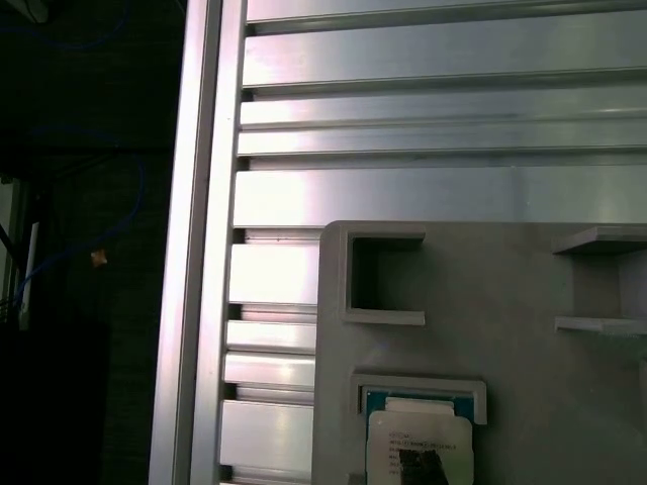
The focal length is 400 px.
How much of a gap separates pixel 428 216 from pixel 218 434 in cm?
15.0

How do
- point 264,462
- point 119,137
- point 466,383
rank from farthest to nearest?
point 119,137
point 264,462
point 466,383

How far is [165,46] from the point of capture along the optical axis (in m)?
1.08

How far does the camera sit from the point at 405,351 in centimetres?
18.6

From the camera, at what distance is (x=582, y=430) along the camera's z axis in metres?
0.17

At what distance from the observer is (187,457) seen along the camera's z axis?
0.661 ft

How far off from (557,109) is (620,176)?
4.3 centimetres

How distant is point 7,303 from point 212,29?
103.2 centimetres

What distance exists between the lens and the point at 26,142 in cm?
110.0

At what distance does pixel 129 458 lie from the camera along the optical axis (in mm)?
970

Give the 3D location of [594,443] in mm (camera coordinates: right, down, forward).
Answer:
(118, 85, 173)

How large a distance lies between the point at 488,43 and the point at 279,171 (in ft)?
0.41

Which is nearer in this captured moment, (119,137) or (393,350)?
(393,350)

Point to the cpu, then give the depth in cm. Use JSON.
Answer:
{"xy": [419, 443], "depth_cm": 16.9}

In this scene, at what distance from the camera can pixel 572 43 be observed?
19.7 cm

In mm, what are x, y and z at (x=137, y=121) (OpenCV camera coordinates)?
(-500, -339, 1066)

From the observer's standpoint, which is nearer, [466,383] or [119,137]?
[466,383]

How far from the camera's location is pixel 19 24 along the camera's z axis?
3.841 feet
